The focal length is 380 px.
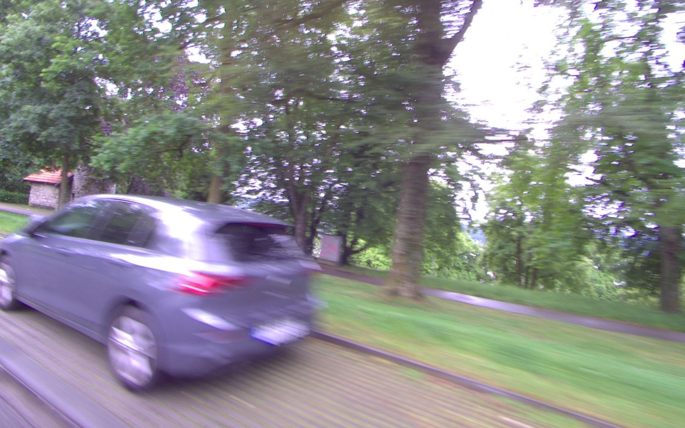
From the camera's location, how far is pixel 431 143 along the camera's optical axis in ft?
19.9

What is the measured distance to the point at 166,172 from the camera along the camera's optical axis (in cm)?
1801

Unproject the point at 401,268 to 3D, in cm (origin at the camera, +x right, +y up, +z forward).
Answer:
(145, -130, 923)

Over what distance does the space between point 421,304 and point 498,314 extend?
2.57 m

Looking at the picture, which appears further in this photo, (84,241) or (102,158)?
(102,158)

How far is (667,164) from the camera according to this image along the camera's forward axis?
1228 cm

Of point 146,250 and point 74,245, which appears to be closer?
point 146,250

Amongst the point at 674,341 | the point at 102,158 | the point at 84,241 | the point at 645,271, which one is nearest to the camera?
the point at 84,241

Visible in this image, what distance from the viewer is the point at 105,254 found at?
3120 millimetres

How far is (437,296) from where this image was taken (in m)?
12.0

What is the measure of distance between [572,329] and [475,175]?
1137cm

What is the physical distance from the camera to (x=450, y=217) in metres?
19.4

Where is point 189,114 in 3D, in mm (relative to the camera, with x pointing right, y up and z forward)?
(-5571, 3489, 13701)

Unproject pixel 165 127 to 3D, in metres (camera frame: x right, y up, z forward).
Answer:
(-6.33, 2.96, 13.42)

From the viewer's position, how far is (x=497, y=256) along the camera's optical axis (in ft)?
91.6

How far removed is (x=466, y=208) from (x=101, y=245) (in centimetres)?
1925

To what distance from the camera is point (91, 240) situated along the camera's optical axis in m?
3.28

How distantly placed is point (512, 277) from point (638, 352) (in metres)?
24.7

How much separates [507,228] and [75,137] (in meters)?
28.0

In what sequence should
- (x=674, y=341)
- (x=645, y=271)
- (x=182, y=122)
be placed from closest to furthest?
(x=674, y=341)
(x=182, y=122)
(x=645, y=271)

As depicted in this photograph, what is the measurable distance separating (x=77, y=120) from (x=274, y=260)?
16611 mm

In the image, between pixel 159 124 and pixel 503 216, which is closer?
pixel 159 124

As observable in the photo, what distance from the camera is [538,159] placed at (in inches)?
302
